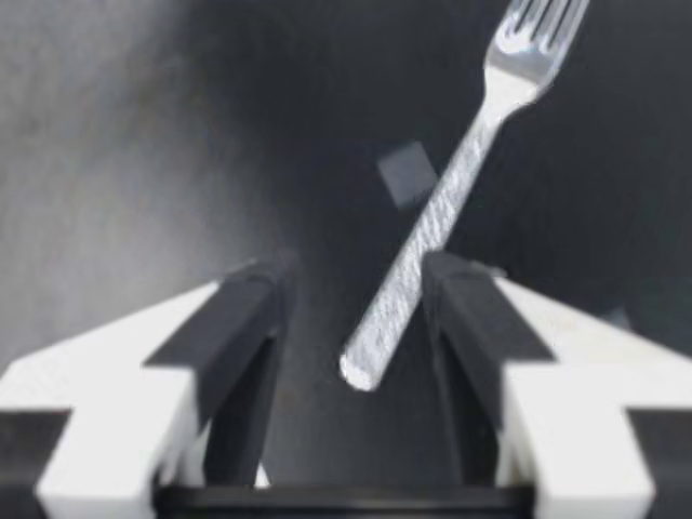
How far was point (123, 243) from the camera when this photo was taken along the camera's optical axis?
297 mm

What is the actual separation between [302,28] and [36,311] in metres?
0.169

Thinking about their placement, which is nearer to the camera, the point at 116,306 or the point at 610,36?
the point at 610,36

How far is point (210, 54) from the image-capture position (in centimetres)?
28.7

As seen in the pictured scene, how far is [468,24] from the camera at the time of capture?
0.874ft

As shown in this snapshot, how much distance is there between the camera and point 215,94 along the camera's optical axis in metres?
0.287

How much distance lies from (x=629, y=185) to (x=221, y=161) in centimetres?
16.1

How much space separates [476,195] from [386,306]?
5.6 cm

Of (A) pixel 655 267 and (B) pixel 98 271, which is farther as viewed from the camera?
(B) pixel 98 271

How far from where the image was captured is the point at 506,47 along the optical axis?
0.859ft

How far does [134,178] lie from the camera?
29.5cm

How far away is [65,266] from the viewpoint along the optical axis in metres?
0.303

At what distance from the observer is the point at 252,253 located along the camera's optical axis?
0.286 metres

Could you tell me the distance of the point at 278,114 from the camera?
0.282 metres

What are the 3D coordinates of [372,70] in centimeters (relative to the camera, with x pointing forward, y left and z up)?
(27.4, -1.2, 7.9)

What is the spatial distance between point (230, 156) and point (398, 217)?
7.5cm

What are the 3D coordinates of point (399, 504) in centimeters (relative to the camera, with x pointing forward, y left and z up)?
(6.1, -0.5, -2.1)

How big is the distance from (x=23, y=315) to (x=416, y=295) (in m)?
0.176

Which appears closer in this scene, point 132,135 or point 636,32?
point 636,32

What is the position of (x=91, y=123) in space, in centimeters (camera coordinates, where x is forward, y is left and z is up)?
(29.8, 10.9, 6.3)
